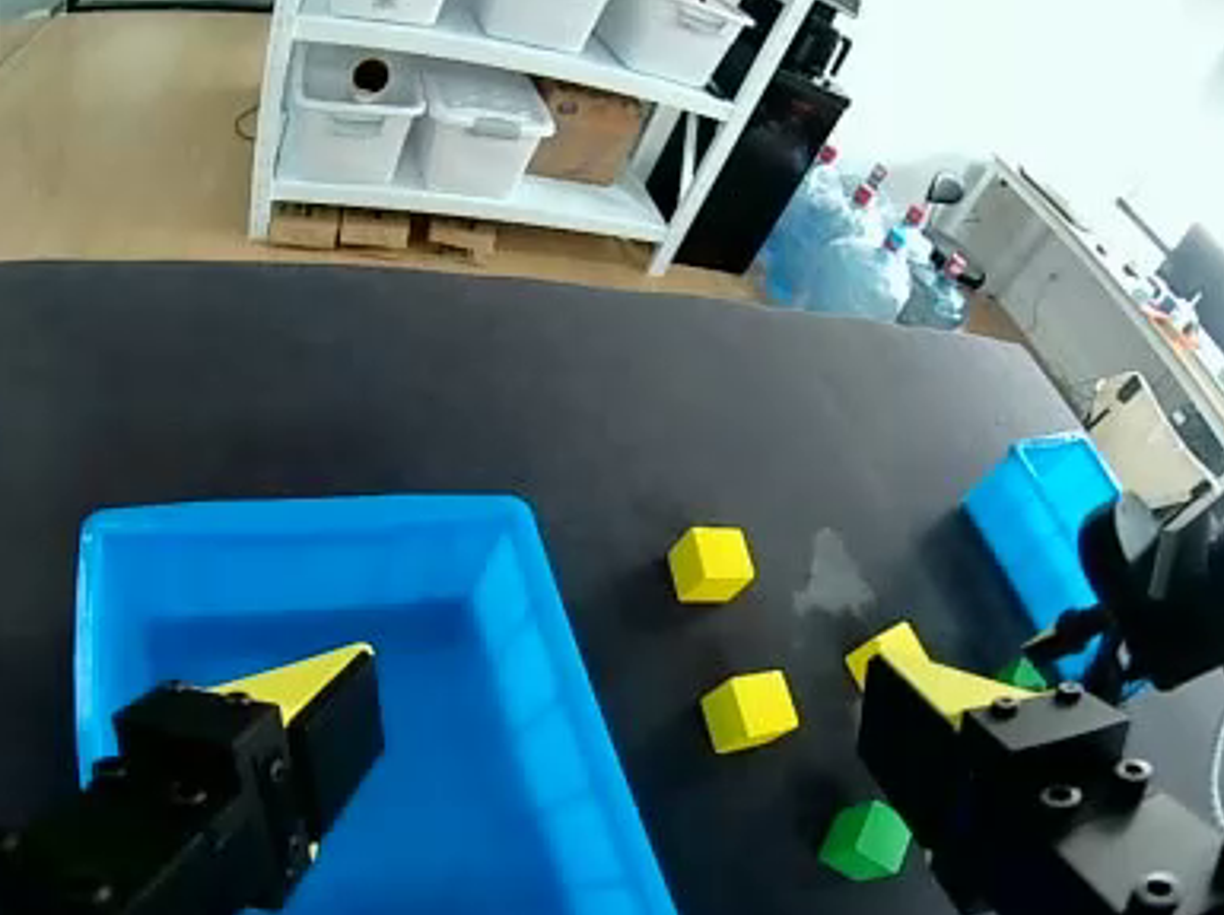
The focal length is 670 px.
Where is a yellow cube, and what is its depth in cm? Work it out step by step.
Location: (710, 557)
Edge pixels: (671, 573), (748, 554)
Apparent size = sqrt((748 - 671)^2 + (573 - 554)^2) = 79 px
Physical size ≈ 4.1 cm
Distance from the camera = focal length * physical size / apparent size = 670 * 4.1 / 79 = 34.8 cm
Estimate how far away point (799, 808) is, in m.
0.280
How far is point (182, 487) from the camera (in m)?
0.264
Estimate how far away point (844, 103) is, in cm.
163.7
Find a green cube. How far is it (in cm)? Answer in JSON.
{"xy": [866, 843], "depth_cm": 24.5}
